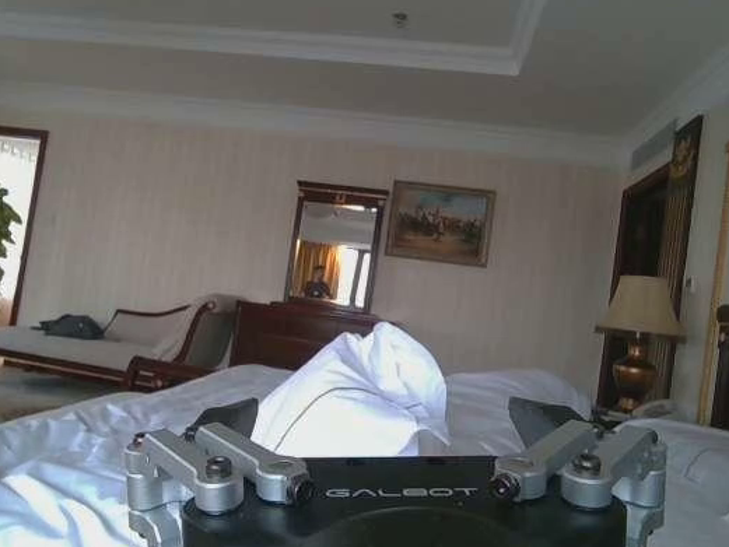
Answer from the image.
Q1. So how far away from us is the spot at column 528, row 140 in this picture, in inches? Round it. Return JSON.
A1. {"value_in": 165}

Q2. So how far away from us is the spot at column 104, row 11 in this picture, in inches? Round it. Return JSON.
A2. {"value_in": 135}

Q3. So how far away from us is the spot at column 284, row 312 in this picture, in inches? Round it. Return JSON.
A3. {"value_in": 152}

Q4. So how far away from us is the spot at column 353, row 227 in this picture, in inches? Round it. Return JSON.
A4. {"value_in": 168}

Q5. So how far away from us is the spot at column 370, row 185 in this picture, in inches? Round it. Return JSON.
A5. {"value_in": 169}

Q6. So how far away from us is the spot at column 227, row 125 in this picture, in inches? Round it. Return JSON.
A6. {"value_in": 176}

